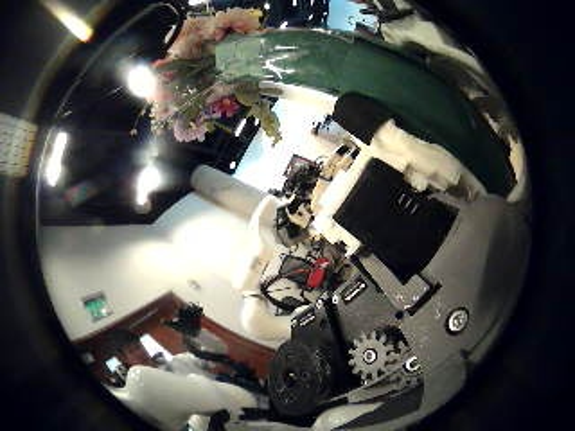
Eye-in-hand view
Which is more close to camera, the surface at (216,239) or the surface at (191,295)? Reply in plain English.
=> The surface at (191,295), by the look of it.
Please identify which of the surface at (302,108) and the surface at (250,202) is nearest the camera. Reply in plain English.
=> The surface at (250,202), by the look of it.
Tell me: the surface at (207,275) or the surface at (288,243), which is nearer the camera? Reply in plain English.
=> The surface at (288,243) is closer to the camera.
